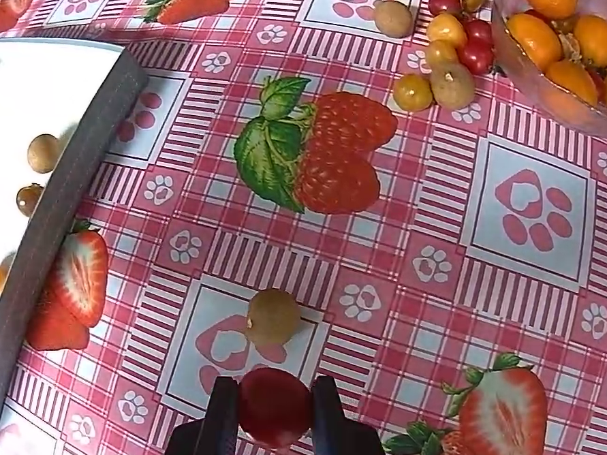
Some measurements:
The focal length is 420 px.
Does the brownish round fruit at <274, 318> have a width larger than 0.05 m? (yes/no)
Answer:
no
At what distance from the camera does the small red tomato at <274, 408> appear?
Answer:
0.113 m
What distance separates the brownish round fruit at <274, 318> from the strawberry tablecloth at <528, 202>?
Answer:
0.146 m
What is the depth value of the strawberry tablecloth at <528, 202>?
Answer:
0.188 m
